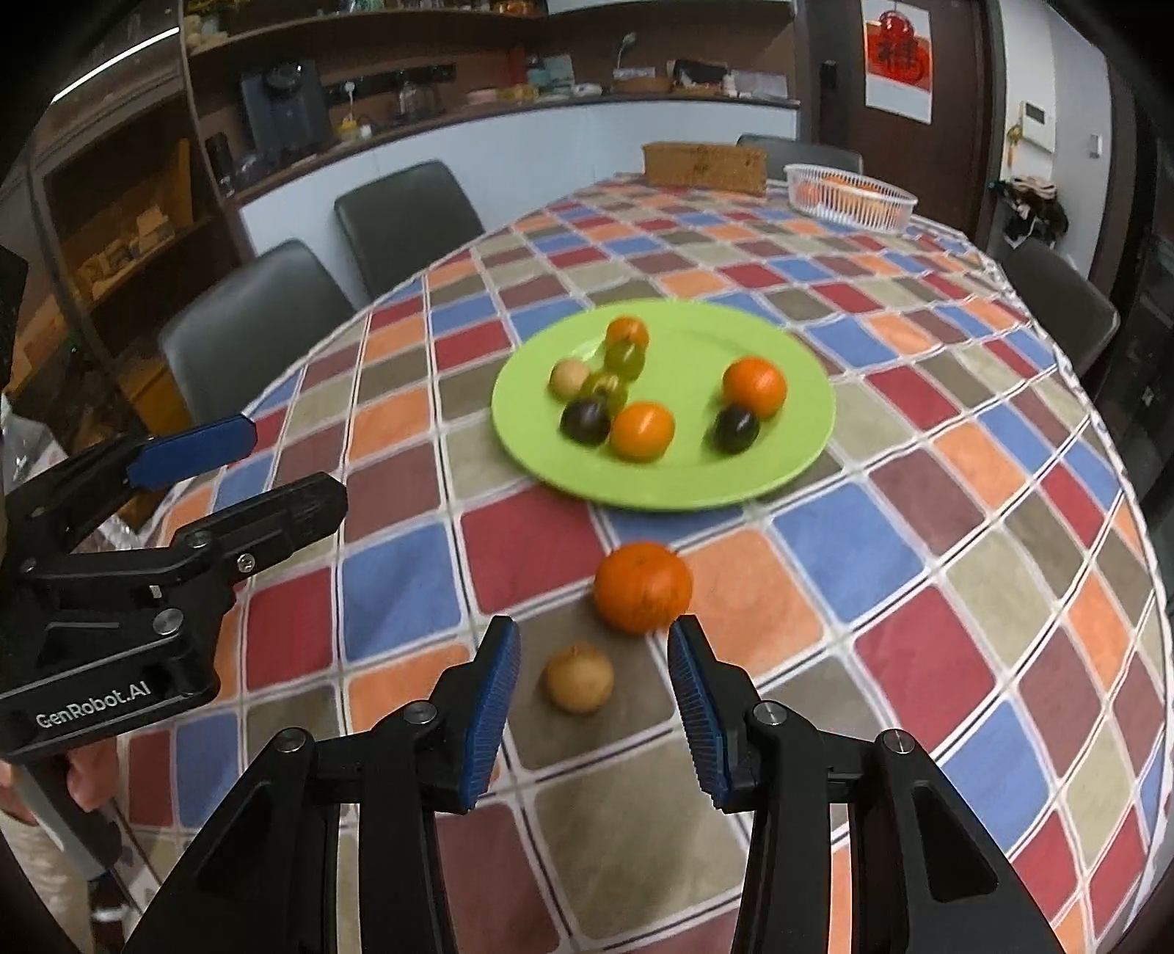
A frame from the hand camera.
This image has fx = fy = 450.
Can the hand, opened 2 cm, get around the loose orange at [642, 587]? No.
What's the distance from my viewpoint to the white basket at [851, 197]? About 54.0 cm.
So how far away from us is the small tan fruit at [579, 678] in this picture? About 15.9 cm.
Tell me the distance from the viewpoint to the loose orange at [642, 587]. About 17.1 cm.
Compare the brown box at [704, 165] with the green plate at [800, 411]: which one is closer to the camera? The green plate.
